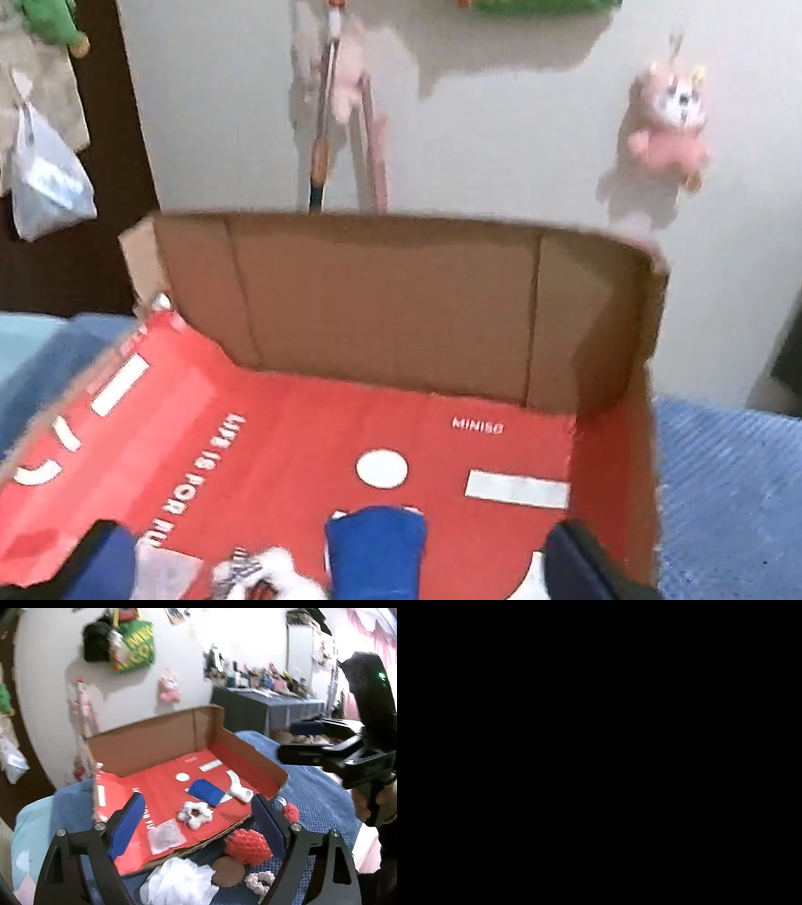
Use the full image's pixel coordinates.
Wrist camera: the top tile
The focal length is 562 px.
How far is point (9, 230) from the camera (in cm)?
117.4
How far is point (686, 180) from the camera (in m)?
0.93
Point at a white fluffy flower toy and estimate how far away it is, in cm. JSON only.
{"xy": [265, 595], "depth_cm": 27.4}
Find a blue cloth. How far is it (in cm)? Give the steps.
Position in the image: (375, 566)
Edge pixels: (330, 572), (421, 566)
Size in the image = √((421 - 330)² + (572 - 566)²) = 91 px
Actual size ≈ 4.9 cm
Distance from the camera = focal length × actual size / size in the image = 562 × 4.9 / 91 = 30.3 cm
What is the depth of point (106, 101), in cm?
133.9
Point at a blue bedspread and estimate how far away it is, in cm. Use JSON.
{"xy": [757, 498], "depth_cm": 28.7}
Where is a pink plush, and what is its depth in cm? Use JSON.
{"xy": [670, 114], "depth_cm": 83.5}
